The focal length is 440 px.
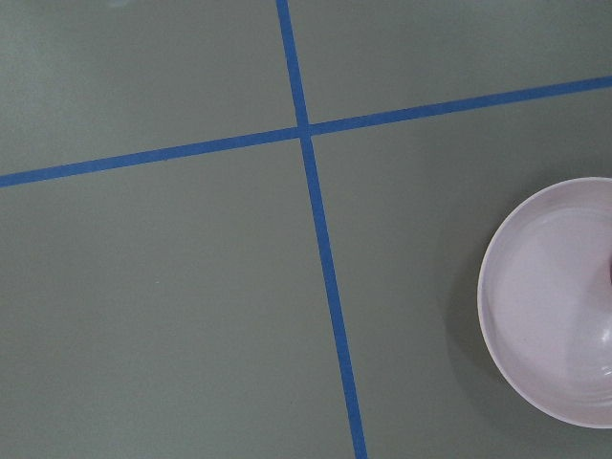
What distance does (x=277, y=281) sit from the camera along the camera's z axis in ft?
1.237

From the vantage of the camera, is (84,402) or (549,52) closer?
(84,402)

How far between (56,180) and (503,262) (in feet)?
1.268

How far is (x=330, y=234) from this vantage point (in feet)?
1.249

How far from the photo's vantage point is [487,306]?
0.365m

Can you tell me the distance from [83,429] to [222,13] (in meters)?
0.375

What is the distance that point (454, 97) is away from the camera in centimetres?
39.0

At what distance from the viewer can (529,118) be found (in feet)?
1.278

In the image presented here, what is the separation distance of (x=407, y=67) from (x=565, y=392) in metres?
0.305

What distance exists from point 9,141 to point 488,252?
16.35 inches

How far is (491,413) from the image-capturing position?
0.371 m

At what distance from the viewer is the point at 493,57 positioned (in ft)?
1.289

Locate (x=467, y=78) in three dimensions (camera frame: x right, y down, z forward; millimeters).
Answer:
(142, -135, 391)

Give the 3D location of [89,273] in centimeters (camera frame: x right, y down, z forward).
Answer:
(-18.4, 3.6, 37.6)

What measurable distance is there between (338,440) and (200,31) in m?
0.372

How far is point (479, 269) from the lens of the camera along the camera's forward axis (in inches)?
14.94

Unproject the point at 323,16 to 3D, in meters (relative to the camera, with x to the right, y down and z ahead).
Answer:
(0.016, -0.191, 0.394)

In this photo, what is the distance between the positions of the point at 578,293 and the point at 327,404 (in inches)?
9.10

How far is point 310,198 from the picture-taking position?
1.255 feet
